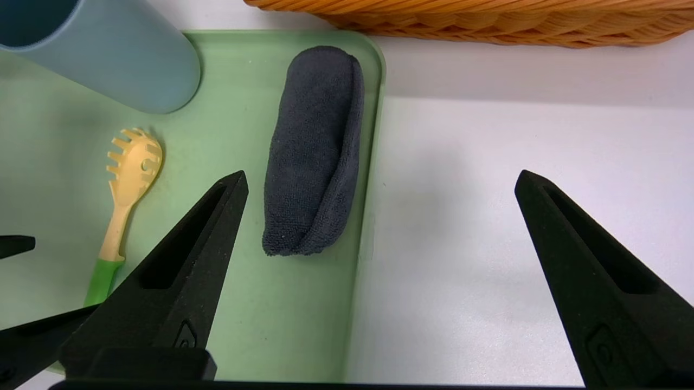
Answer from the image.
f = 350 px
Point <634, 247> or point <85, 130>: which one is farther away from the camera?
point <85, 130>
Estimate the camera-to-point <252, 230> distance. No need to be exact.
approximately 252 millimetres
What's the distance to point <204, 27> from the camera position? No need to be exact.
approximately 294 millimetres
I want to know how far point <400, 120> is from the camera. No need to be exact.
approximately 250 millimetres
